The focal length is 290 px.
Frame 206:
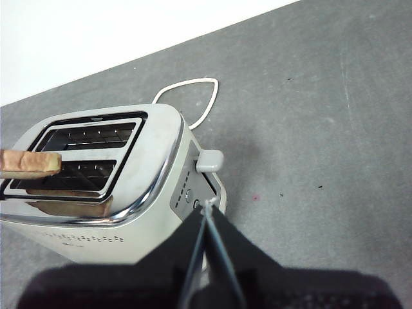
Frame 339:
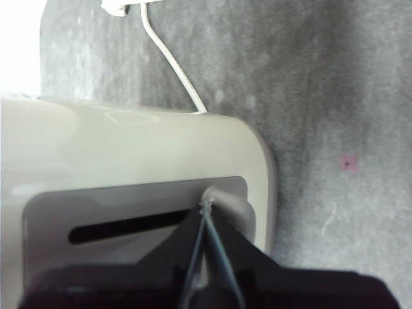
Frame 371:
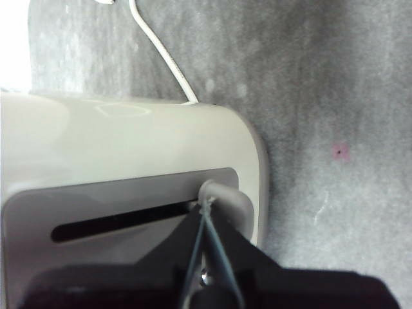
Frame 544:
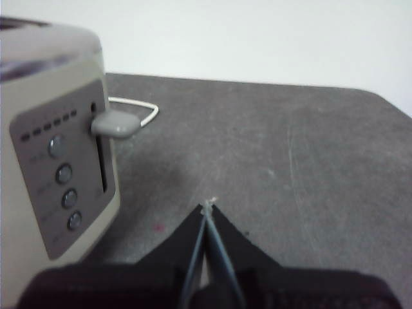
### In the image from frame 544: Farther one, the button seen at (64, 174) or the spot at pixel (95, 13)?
the spot at pixel (95, 13)

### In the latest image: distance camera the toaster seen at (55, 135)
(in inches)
6.9 inches

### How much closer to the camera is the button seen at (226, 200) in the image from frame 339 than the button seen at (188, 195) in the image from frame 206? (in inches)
6.7 inches

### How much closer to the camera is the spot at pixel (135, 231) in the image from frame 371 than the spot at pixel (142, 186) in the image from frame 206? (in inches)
5.5 inches

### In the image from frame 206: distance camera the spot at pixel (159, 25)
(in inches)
29.0 inches

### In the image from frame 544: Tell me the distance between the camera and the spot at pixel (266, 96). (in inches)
25.4 inches

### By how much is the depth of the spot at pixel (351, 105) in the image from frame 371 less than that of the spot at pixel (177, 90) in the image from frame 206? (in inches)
19.7 inches

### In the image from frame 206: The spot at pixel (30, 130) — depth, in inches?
15.6 inches

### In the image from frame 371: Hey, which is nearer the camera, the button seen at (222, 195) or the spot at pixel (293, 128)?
the button seen at (222, 195)

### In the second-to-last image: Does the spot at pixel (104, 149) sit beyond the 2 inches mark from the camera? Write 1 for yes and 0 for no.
1

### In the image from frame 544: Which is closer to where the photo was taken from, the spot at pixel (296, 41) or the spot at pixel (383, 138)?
the spot at pixel (383, 138)

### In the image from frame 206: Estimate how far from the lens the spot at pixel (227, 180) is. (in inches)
17.8 inches

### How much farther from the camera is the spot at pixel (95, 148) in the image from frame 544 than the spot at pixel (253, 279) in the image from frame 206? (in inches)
6.1 inches

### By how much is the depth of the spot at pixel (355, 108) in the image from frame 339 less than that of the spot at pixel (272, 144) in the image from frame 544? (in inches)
12.0 inches

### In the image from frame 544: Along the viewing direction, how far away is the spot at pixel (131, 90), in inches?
24.3 inches

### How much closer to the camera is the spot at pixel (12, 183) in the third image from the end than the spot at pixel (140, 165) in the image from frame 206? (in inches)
7.1 inches

